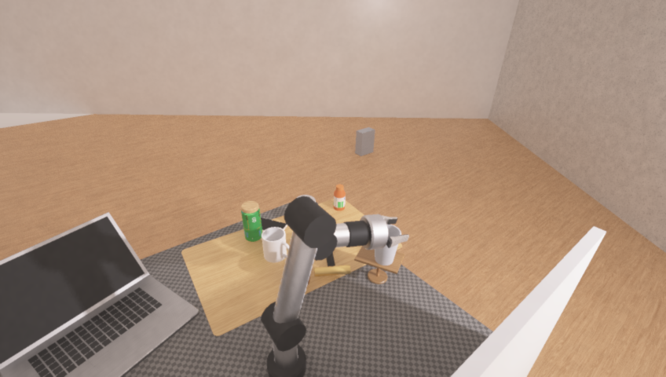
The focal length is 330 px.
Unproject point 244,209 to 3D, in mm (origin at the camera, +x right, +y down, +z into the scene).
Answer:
(-290, 68, 1077)

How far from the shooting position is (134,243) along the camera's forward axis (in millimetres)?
2122

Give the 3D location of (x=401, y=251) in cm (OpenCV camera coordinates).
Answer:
(43.9, 40.4, 209.6)

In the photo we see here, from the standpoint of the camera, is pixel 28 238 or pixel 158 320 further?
pixel 28 238

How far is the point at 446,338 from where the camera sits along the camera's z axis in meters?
0.832

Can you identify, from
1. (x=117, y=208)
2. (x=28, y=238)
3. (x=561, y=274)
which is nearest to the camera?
(x=561, y=274)

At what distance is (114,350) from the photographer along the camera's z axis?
0.776 meters

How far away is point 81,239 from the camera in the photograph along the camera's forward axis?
2.932 ft

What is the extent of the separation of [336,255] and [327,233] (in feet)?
1.735

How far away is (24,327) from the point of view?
2.544ft

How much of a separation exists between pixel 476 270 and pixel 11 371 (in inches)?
78.75

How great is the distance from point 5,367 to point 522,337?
105.7 cm

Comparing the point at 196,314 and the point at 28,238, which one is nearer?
the point at 196,314

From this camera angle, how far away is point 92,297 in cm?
87.9

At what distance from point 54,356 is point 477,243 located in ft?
7.041

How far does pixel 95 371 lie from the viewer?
0.733 m

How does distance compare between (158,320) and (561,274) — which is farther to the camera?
(158,320)

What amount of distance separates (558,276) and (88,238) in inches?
43.16

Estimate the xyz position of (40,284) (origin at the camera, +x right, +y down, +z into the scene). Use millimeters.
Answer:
(-726, 239, 814)

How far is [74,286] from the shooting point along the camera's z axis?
0.858 m

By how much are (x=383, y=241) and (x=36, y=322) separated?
0.856 meters

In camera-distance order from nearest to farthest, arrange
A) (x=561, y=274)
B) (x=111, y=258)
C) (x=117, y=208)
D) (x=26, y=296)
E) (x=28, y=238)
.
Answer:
(x=561, y=274) → (x=26, y=296) → (x=111, y=258) → (x=28, y=238) → (x=117, y=208)

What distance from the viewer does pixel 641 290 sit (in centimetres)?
184.6
